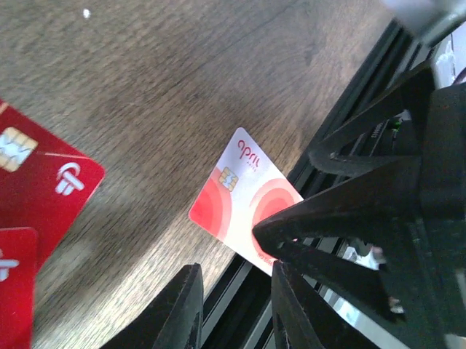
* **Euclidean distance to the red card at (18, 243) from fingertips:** 6.9 centimeters
